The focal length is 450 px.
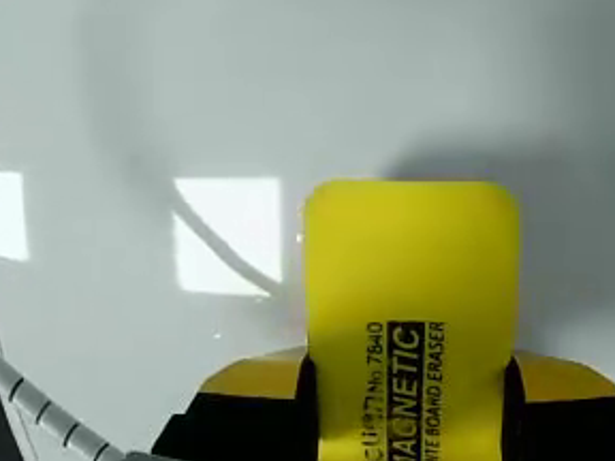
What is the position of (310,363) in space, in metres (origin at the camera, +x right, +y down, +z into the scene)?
(0.000, 0.031, 0.102)

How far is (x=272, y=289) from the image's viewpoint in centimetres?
16.7

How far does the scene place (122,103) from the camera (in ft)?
0.558

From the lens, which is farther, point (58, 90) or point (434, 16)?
point (58, 90)

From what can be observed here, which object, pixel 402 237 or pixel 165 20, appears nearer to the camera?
pixel 402 237

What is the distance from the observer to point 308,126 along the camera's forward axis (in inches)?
6.04

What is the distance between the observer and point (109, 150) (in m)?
0.175

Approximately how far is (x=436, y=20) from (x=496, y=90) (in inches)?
1.27

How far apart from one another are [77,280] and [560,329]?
0.203 meters

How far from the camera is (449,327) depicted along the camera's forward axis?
9.3 centimetres

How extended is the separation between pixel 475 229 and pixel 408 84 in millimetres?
71

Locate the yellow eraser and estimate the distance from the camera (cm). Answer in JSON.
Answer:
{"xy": [411, 280], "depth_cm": 9.5}

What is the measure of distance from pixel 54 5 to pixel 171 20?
0.076m

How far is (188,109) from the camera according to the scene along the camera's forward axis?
163mm

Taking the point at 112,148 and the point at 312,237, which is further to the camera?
the point at 112,148

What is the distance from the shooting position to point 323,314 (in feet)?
0.328

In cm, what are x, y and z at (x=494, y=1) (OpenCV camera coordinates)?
(6.2, -7.9, 13.1)

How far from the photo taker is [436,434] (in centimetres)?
9.4
